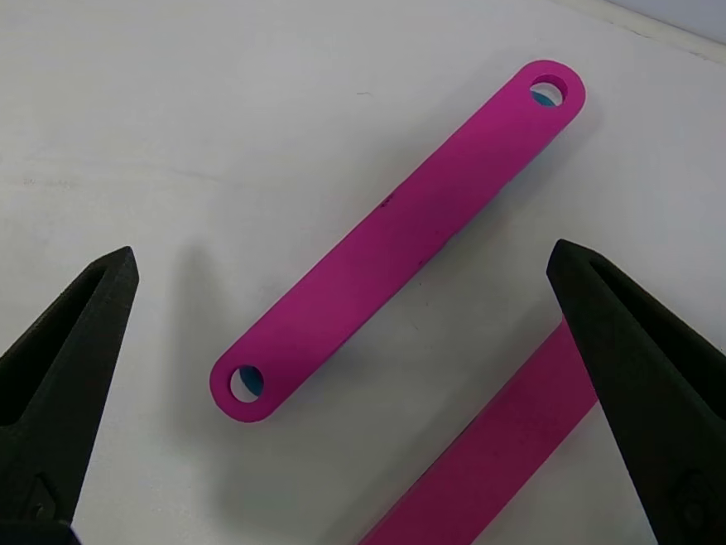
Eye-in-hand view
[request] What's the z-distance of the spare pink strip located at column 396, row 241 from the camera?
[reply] 14.4 centimeters
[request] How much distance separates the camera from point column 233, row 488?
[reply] 13.9 centimeters
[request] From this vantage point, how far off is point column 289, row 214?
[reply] 15.6 centimeters
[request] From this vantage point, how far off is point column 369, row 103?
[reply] 16.4 centimeters
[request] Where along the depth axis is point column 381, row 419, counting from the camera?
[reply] 14.4 centimeters
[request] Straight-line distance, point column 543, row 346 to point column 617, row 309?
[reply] 4.0 centimeters
